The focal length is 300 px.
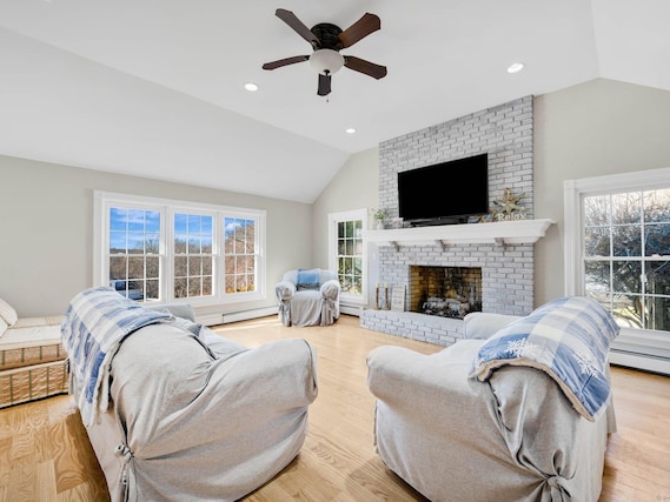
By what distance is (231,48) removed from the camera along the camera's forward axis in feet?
8.89

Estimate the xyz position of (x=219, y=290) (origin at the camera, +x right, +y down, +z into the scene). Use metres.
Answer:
(-1.99, 0.70, 5.30)

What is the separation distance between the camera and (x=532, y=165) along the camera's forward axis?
12.0 feet

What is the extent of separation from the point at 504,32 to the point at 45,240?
5.34m

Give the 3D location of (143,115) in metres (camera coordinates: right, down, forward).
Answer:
(-2.25, -1.60, 3.62)

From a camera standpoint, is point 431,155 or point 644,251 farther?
point 431,155

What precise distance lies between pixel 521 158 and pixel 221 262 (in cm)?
482

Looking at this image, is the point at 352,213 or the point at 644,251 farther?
the point at 352,213

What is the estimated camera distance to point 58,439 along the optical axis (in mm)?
2072

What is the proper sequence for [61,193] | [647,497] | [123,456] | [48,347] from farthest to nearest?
[61,193]
[48,347]
[647,497]
[123,456]

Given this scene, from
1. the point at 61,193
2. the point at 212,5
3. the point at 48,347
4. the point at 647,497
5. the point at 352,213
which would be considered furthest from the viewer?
the point at 352,213

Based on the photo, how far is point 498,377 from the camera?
1167 millimetres

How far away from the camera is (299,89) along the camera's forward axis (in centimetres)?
344

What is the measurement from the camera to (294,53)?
9.23ft

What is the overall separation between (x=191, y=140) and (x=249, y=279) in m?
2.63

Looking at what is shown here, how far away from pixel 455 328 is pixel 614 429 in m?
1.94

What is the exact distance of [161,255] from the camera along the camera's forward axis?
15.5ft

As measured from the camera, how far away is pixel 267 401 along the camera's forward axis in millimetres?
1474

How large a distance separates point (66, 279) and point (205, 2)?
366cm

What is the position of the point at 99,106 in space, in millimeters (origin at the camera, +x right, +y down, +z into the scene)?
(-2564, -1582, 3369)

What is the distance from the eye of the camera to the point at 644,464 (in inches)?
67.4

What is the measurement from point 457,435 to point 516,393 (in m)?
0.34

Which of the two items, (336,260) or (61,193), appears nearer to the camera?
(61,193)
